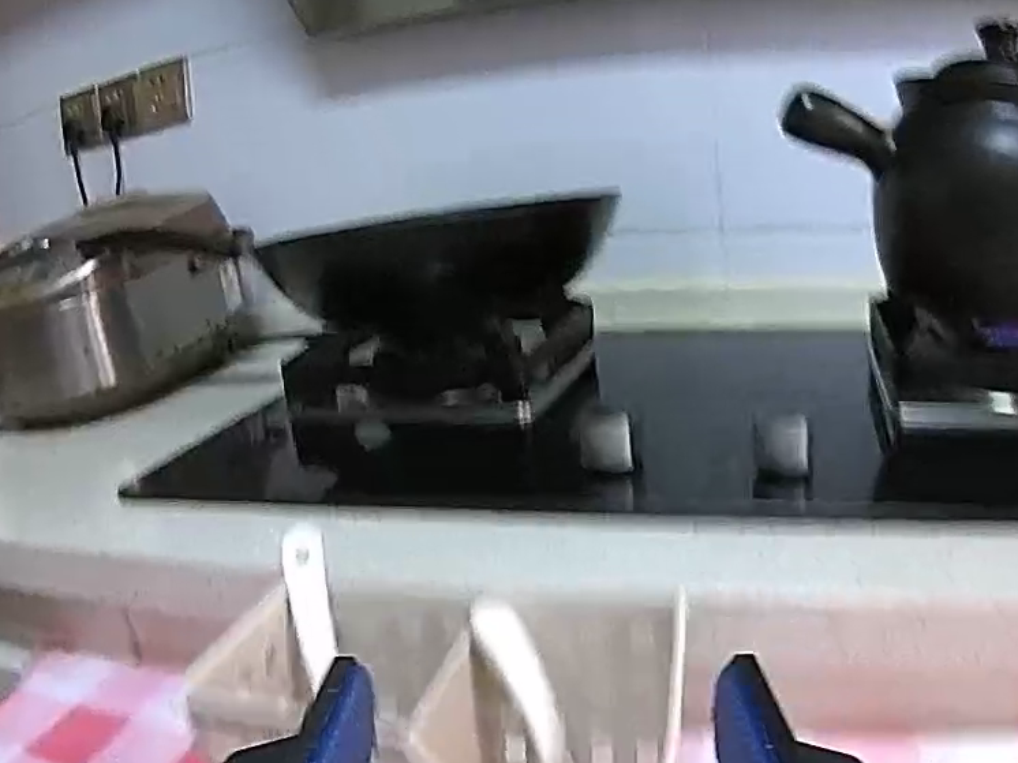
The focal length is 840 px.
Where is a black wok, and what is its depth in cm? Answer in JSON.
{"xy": [440, 270], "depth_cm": 57.6}
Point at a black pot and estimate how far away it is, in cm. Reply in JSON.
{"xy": [1000, 172], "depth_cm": 46.6}
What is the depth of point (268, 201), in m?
1.008
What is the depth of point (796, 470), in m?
0.456
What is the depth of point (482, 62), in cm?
87.5
